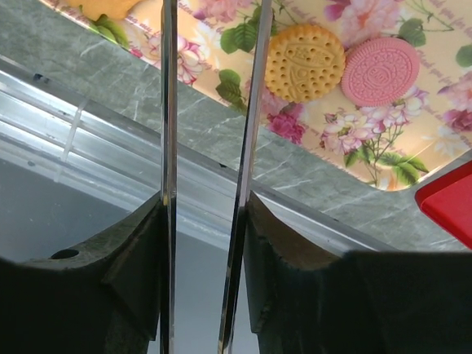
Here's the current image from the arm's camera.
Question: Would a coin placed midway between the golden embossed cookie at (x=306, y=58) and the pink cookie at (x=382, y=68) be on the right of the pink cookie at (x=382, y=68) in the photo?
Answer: no

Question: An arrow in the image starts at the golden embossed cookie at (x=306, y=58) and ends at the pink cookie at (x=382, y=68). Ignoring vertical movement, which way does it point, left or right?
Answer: right

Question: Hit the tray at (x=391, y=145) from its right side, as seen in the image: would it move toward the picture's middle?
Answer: yes

